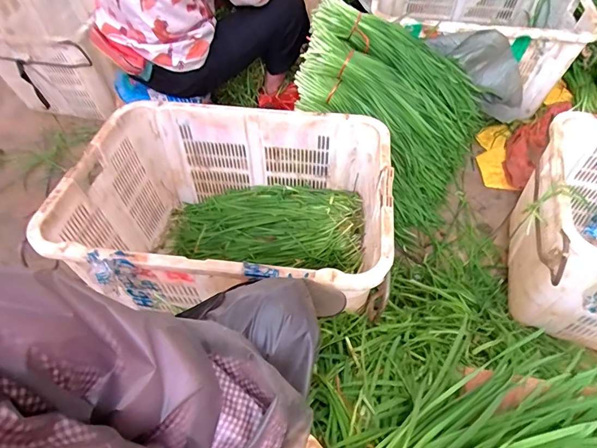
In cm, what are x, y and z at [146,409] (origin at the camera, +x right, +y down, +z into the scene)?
(-12.5, 15.3, 31.1)

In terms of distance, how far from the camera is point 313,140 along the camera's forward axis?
0.954 m

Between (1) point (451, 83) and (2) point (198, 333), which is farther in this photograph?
(1) point (451, 83)

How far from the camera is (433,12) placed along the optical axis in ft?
4.989

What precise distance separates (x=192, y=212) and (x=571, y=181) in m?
1.088

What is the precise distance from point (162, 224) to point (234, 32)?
58.7 cm

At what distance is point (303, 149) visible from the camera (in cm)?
98.5

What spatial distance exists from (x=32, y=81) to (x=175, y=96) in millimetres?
557

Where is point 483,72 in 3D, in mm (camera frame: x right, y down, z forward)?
(582, -477, 1188)

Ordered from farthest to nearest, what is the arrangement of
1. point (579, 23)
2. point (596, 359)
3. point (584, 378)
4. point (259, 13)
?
point (579, 23)
point (259, 13)
point (596, 359)
point (584, 378)

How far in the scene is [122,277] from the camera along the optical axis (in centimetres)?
71.8

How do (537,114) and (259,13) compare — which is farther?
(537,114)

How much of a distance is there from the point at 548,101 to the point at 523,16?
34.3cm

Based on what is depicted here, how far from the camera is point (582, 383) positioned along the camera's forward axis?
510 mm

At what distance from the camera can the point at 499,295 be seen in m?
1.000

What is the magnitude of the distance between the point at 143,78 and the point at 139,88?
88 mm

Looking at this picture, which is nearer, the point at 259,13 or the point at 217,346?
the point at 217,346

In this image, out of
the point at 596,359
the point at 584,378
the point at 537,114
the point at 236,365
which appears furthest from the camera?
the point at 537,114

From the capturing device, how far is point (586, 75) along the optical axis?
139.9 cm

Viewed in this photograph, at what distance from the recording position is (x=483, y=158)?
4.294 feet

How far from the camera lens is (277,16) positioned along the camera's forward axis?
3.520ft

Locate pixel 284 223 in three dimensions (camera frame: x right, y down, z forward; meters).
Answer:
(-0.037, -0.001, 1.014)

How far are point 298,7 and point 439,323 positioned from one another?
0.935 meters
